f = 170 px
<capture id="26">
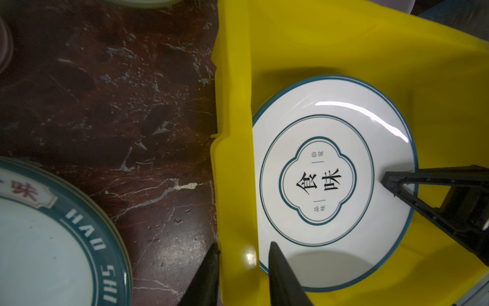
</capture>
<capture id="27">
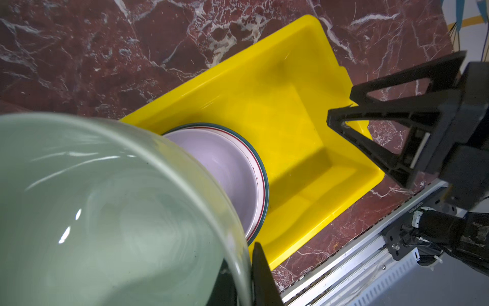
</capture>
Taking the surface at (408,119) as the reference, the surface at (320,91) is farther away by 6 inches.
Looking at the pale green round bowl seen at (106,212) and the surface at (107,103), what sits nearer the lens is the pale green round bowl seen at (106,212).
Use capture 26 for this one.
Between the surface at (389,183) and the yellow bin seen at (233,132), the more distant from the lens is the surface at (389,183).
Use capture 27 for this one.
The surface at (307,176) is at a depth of 13 inches.
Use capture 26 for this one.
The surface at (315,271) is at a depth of 7 inches.
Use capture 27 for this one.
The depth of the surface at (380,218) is 15 inches.
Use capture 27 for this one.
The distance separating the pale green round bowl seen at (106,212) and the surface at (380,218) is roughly 19 inches.
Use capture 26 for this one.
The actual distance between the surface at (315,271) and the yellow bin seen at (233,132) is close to 7 inches.
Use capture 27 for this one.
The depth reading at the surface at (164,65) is 11 inches.
